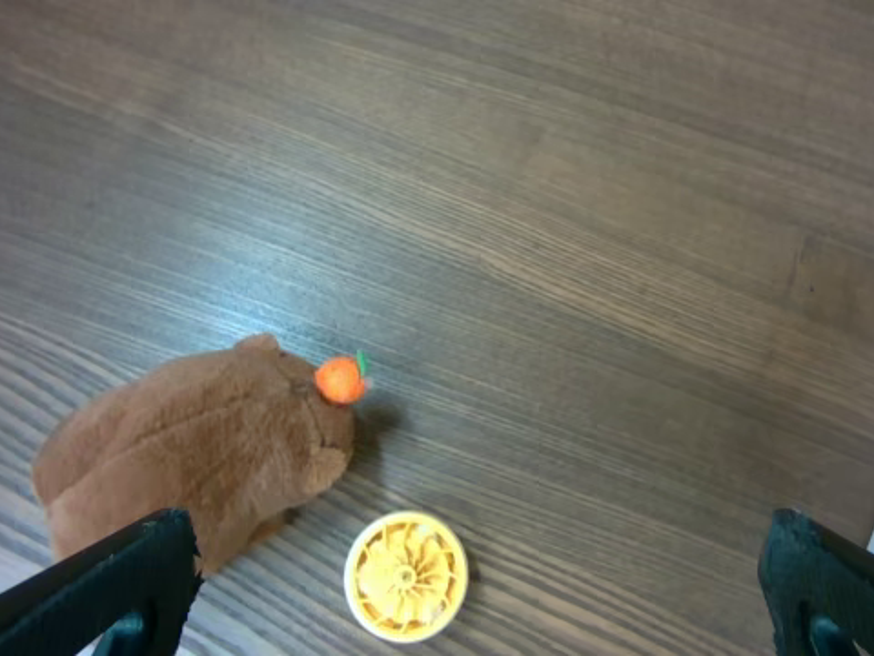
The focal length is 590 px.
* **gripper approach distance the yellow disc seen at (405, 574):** 0.104 m
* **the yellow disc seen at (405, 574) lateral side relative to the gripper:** left
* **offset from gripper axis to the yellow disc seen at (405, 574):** left: 0.031 m, then down: 0.126 m
